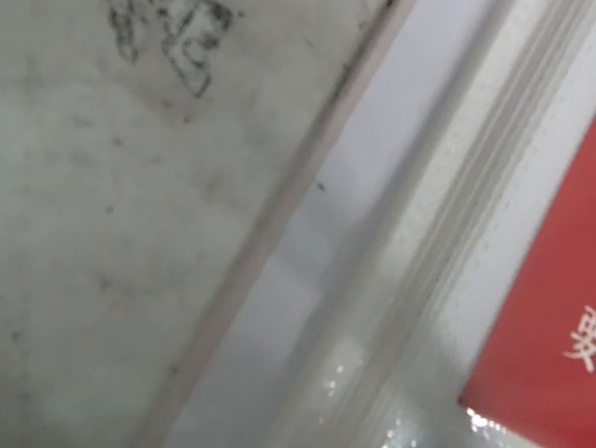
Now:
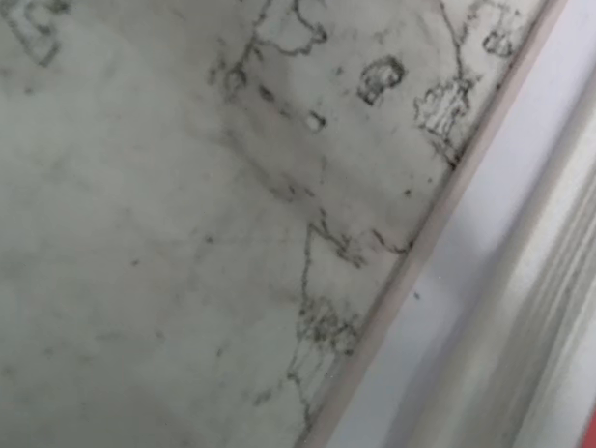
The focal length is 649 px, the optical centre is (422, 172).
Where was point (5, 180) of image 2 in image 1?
[168, 201]
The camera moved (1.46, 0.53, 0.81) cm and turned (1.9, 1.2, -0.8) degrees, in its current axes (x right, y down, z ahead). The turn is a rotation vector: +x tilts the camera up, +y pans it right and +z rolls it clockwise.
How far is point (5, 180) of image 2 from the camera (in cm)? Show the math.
Same point in image 1: (168, 201)
Lens distortion: small
With the camera's turn undone = (168, 201) rotated by (-1.9, -1.2, 0.8) degrees = (151, 219)
Parallax in x = 151 - 5 = 146 px
Pixels from centre = 151 - 422 = -271 px
Depth = (focal length * move right - pixels from centre * move ahead) / parallax = (649 * 1.46 - (-271) * 0.81) / 146 = (947.54 - (-219.51)) / 146 = 1167.05 / 146 = 8.0 cm
